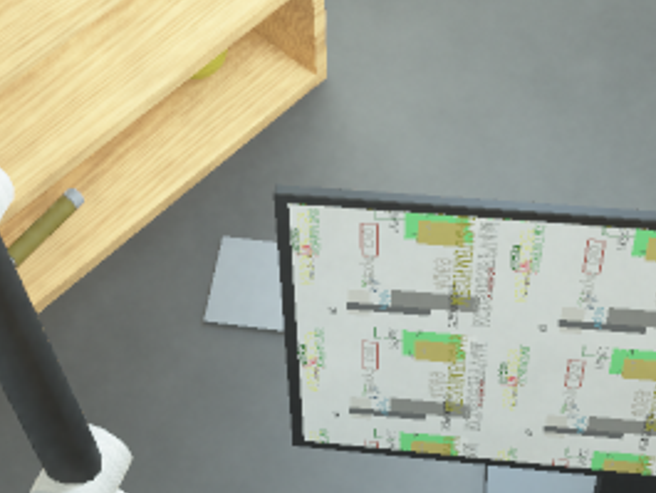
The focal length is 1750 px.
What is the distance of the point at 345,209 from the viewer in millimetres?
1076

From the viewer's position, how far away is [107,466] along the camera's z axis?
1.292 m

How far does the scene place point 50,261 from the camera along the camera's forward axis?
1539 millimetres

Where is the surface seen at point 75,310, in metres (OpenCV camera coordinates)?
(-0.221, 0.057, 1.526)

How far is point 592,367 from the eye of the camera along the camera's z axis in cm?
119.1

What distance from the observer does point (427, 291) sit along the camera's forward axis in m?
1.139

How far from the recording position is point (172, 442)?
1450 millimetres

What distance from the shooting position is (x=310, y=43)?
1626 mm

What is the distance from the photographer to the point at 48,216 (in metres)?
1.544

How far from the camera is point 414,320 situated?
1.169m
